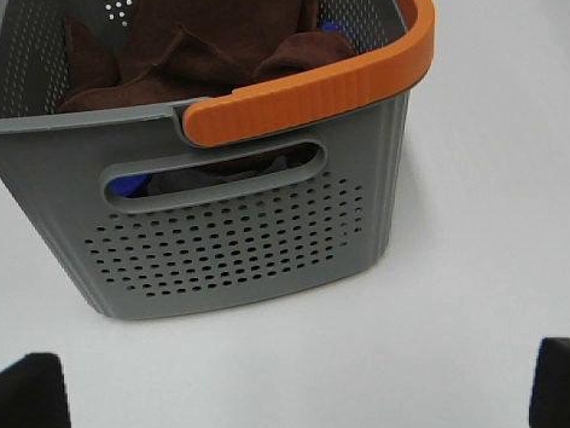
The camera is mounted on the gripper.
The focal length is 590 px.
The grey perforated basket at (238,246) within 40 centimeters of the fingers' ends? yes
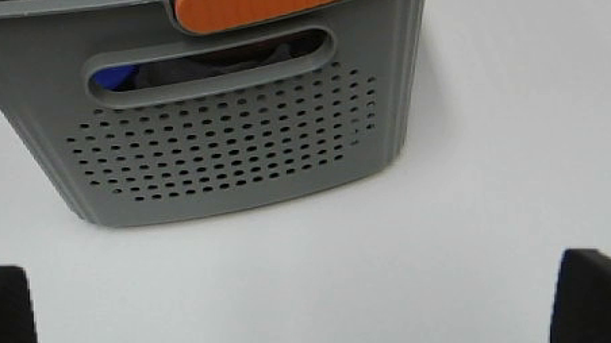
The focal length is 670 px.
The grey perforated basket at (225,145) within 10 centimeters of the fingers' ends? no
